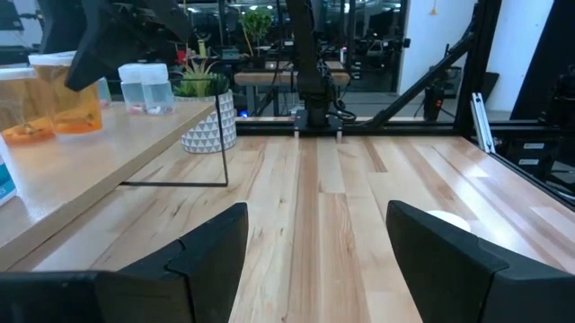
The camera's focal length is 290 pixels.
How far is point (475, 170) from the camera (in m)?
0.547
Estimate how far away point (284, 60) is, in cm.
215.4
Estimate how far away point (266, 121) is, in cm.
79.6
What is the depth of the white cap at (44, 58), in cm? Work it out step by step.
True size ≈ 3.8 cm
Edges: (29, 58), (73, 58)
Size in pixels = 73 - 29 = 44 px
Depth = focal length × true size / size in pixels = 290 × 3.8 / 44 = 25.0 cm
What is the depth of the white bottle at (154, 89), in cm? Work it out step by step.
True size ≈ 3.3 cm
Edges: (144, 91), (170, 87)
Size in pixels = √((170 - 144)² + (91 - 87)²) = 26 px
Depth = focal length × true size / size in pixels = 290 × 3.3 / 26 = 36.8 cm
